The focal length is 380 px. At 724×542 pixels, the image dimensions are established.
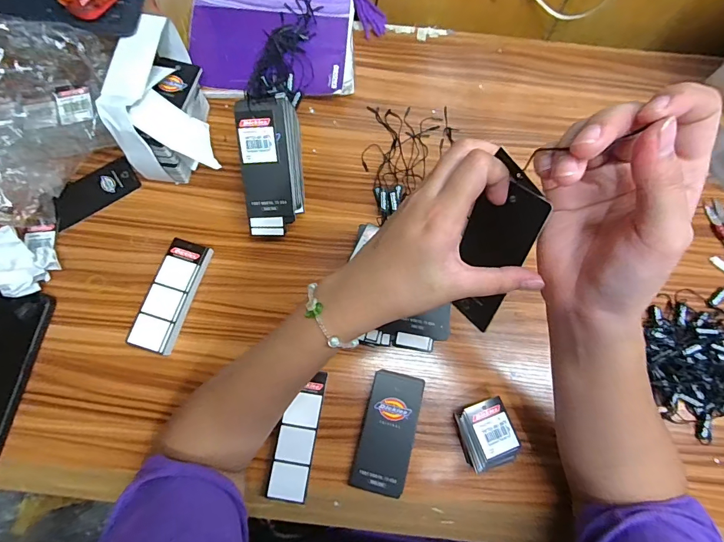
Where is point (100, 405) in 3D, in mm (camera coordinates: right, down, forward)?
(-267, 139, 389)

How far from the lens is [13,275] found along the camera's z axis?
38.3 centimetres

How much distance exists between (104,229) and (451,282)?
16.12 inches

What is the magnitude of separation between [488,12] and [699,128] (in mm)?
454

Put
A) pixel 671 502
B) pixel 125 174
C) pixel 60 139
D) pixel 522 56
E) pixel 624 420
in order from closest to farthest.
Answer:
pixel 624 420
pixel 671 502
pixel 60 139
pixel 125 174
pixel 522 56

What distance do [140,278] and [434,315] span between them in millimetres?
327

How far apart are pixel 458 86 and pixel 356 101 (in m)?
0.135

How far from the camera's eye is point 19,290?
0.387 meters

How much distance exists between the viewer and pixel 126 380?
39.3cm

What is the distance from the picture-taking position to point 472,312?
0.927ft

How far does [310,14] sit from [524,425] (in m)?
0.553

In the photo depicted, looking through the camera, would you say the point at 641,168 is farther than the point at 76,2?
No

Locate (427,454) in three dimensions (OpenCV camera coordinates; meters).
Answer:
(0.066, 0.186, 0.375)

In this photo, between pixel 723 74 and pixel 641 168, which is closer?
pixel 641 168

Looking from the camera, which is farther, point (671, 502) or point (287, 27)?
point (287, 27)

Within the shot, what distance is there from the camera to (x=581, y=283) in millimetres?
204

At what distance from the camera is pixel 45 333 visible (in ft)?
1.336

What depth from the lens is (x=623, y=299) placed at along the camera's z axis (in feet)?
0.614

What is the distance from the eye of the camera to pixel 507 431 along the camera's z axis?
35.4cm

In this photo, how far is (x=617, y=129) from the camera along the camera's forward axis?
160 mm

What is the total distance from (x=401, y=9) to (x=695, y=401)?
0.587 metres

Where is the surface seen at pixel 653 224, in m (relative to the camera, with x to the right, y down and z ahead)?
(0.129, -0.020, 0.165)

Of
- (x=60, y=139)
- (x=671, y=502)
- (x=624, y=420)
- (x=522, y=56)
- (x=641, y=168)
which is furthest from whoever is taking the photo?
(x=522, y=56)
